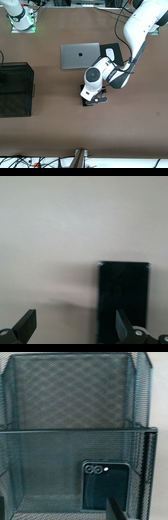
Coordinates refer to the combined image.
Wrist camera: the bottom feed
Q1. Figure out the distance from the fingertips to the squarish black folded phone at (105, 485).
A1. approximately 12.2 centimeters

